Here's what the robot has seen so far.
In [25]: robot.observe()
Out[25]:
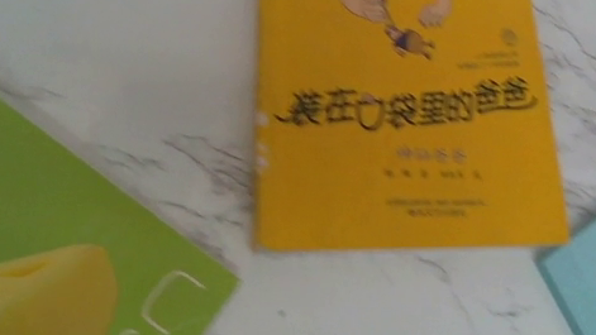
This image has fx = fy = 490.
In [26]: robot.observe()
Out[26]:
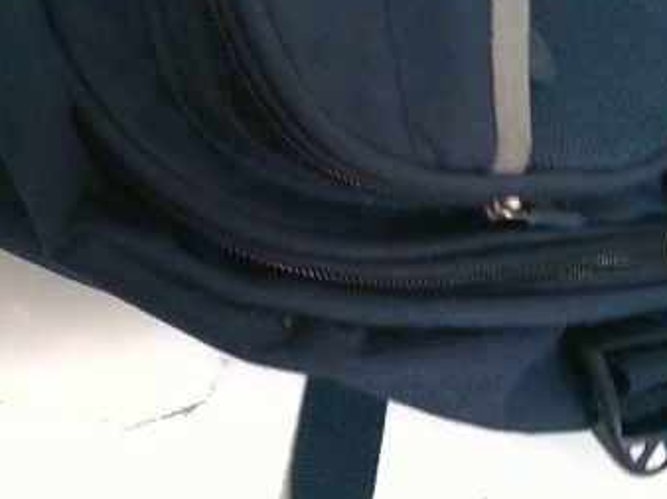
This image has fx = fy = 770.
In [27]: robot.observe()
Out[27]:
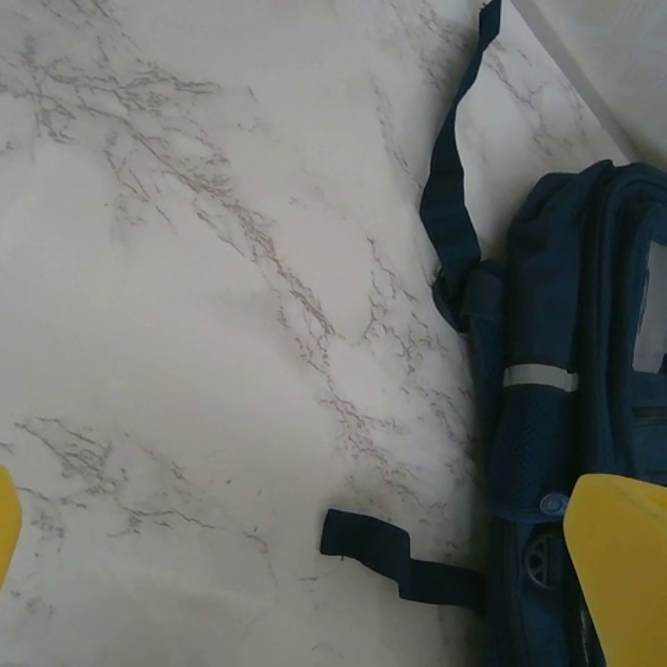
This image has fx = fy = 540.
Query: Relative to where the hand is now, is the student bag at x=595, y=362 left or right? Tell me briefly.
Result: Pretty sure it's right.
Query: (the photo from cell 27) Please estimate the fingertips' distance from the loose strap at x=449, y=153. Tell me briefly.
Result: The fingertips are 248 millimeters from the loose strap at x=449, y=153.
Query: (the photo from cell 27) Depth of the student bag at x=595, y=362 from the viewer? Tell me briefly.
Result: 290 millimeters, roughly.
